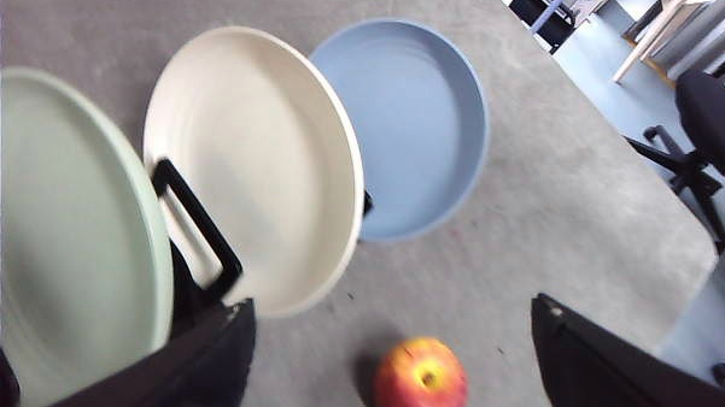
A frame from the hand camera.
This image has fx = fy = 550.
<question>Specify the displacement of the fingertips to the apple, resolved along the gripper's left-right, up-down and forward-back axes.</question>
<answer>right by 0.018m; down by 0.207m; forward by 0.231m</answer>
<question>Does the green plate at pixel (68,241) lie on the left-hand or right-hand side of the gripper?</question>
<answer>left</answer>
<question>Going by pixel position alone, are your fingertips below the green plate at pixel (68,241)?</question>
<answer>yes</answer>
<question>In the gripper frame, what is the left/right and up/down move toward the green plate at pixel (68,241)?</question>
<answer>left by 0.196m; down by 0.065m</answer>
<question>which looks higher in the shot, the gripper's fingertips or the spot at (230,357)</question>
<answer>the gripper's fingertips</answer>
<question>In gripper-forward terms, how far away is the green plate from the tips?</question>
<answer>0.187m</answer>
